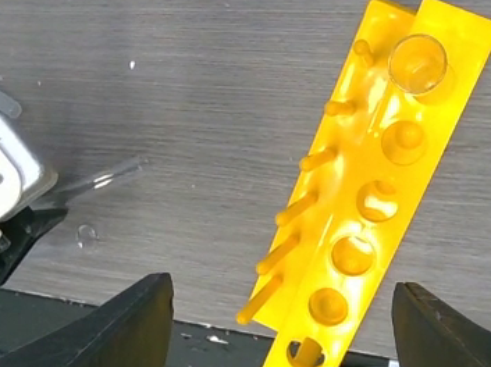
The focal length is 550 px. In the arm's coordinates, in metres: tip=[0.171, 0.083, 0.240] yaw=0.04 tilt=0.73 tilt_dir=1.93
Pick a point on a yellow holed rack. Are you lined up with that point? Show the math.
Yellow holed rack: at (413, 67)
Where the gripper would land if lowered vertically: (354, 211)
Gap right in the picture ≈ 0.026 m
Gap up in the picture ≈ 0.071 m
Picture right, in the arm's axes = (cos(yaw), sin(yaw)) = (cos(0.04), sin(0.04)) = (0.999, 0.040)
Picture up, in the arm's axes = (-sin(yaw), cos(yaw)) = (-0.040, 0.999)
Move = gap right × picture right + gap up × picture up = 0.026 × (0.999, 0.040) + 0.071 × (-0.040, 0.999) = (0.023, 0.072) m
New position = tip + move = (0.171, 0.083) + (0.023, 0.072) = (0.194, 0.155) m
Length of the move = √(0.023² + 0.072²) = 0.076 m
Lined up (within 0.02 m)? 0.076 ≥ 0.02, so no
